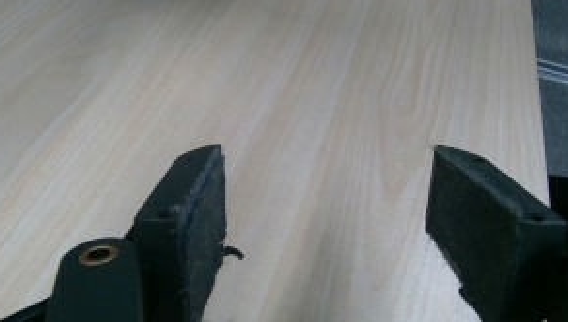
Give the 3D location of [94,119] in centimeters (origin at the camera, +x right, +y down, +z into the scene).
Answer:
(-9.2, -2.0, 20.5)

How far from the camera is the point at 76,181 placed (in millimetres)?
184

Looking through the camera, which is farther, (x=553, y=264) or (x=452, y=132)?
(x=452, y=132)

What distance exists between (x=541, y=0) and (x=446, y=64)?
5.406 ft

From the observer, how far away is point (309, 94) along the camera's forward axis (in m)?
0.224

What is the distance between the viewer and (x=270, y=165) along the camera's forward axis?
19.5 cm

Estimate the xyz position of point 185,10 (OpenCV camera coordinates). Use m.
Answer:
(-0.061, -0.094, 0.260)

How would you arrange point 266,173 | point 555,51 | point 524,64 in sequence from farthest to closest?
point 555,51
point 524,64
point 266,173

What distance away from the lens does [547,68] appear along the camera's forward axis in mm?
1299

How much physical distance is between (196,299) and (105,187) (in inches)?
4.71

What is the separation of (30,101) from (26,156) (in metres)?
0.035

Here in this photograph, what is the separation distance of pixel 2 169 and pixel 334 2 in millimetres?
211

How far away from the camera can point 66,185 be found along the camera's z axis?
0.599ft

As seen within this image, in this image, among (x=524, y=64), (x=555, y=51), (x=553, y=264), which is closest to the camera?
(x=553, y=264)

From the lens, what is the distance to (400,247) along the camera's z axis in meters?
0.174

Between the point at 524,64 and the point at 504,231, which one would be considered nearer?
the point at 504,231

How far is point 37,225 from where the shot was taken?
0.560 ft

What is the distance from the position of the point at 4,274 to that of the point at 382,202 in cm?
15.2

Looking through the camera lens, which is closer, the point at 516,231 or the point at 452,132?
the point at 516,231

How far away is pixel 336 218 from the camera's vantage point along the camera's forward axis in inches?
7.08

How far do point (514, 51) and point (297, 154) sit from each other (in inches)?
6.40

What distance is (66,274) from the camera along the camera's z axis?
2.54 inches

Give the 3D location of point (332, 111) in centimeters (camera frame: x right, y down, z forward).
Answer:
(2.5, -2.6, 21.7)
